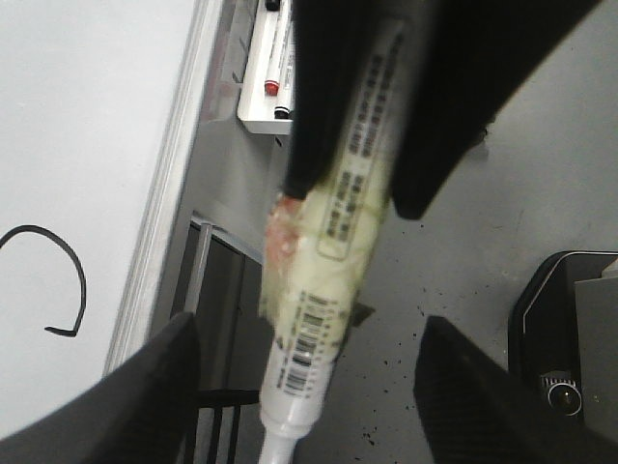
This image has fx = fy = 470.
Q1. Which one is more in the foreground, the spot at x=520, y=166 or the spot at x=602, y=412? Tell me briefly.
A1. The spot at x=602, y=412 is the nearer one.

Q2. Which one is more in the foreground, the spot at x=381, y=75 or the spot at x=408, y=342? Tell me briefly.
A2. The spot at x=381, y=75 is the nearer one.

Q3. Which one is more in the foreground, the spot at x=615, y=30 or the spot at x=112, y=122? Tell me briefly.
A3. The spot at x=112, y=122 is the nearer one.

